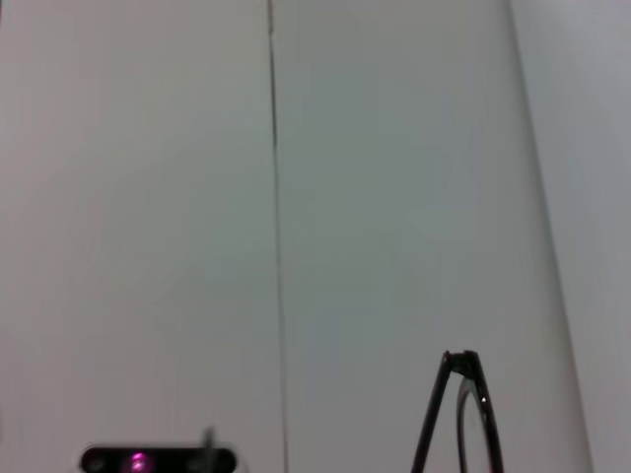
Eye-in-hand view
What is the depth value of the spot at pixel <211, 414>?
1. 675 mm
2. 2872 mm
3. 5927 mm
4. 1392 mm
1
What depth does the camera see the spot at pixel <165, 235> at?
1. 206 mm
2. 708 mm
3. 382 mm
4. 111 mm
2
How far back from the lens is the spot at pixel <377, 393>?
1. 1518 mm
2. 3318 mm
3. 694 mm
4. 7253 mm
3
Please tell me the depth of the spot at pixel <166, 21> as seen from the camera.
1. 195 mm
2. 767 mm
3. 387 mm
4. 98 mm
2
